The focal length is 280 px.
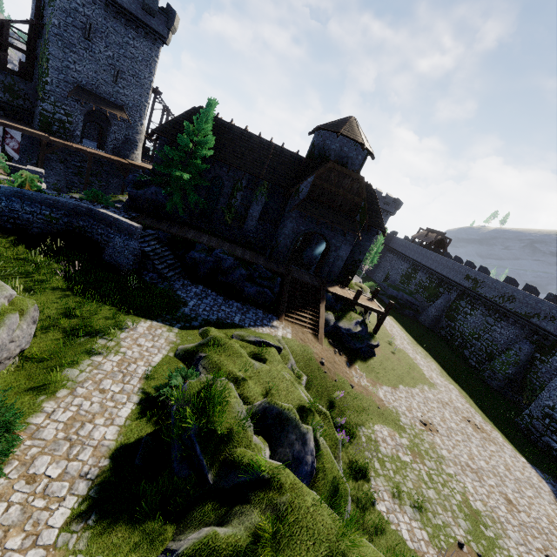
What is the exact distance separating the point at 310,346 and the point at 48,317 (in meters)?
13.3

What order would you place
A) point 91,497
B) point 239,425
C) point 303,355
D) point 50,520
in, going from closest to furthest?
point 50,520
point 91,497
point 239,425
point 303,355

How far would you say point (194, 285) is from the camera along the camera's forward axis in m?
18.3

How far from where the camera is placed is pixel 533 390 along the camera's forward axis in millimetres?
27234

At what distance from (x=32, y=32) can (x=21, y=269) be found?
31.3 meters

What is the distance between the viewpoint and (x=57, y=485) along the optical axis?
19.3ft

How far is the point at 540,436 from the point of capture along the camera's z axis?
2217cm

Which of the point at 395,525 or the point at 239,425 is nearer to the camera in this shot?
the point at 239,425

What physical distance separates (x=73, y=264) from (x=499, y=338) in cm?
4115

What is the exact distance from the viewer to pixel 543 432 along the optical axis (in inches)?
869

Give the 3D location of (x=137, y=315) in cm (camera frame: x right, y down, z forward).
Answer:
(-662, 174, 1311)

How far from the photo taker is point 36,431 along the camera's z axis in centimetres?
668

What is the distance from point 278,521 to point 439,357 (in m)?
31.3

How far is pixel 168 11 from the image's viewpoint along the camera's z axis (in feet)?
102

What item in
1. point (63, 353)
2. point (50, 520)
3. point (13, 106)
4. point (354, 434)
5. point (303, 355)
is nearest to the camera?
point (50, 520)

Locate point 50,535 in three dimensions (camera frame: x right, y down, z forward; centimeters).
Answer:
(-420, 473, 512)

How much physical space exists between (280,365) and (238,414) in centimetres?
582

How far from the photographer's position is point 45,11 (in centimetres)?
2689

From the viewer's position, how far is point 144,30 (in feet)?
101

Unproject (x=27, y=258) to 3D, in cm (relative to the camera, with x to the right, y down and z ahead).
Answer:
(-1228, -96, 1362)

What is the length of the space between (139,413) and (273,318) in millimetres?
11160

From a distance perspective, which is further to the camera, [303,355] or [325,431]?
[303,355]

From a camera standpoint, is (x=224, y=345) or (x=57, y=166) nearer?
(x=224, y=345)
